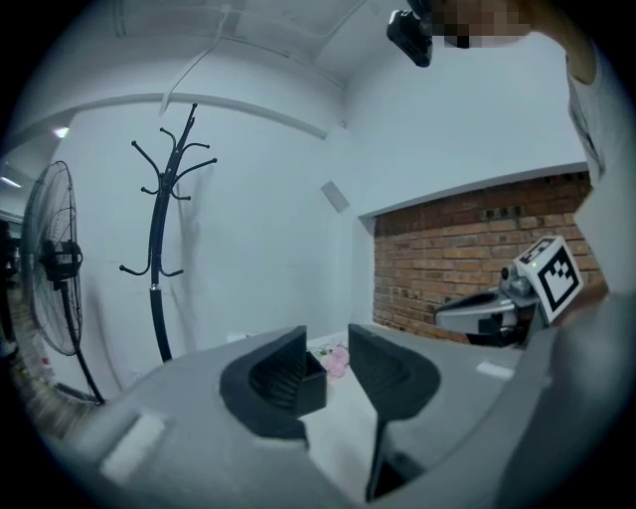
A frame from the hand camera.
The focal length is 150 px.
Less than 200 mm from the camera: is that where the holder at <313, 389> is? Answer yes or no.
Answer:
no
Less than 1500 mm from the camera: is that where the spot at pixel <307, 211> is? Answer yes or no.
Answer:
yes
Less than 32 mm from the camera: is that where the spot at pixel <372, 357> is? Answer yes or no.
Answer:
no
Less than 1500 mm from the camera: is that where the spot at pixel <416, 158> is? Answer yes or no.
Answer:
yes
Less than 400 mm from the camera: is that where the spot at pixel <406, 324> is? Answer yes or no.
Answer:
no
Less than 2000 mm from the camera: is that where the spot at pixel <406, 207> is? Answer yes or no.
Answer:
yes
